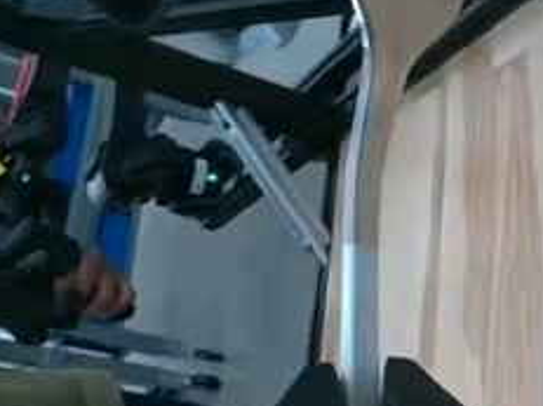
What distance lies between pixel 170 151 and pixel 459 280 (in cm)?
43.7

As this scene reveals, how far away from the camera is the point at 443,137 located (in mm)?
493

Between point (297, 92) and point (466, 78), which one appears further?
point (297, 92)

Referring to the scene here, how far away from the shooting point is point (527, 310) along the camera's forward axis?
1.237 feet

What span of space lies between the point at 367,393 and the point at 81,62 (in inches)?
20.07

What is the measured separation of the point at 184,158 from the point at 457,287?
1.418 feet

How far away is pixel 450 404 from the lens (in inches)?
3.41

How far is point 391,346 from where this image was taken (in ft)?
1.571

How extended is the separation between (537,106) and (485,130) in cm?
4.4

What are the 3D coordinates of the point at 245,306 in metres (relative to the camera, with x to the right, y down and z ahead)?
(-0.091, 0.367, 2.656)

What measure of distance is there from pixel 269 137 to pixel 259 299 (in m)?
1.990

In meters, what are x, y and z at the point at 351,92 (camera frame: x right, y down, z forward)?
(0.063, -0.085, 0.607)

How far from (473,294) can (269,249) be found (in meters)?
2.222

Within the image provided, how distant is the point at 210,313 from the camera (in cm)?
288.6

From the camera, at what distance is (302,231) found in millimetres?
612

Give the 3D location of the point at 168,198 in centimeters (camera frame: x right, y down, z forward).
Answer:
(-11.1, -0.4, 82.2)

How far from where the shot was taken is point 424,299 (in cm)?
46.1

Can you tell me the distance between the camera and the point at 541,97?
413mm

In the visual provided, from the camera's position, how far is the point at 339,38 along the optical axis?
633 millimetres
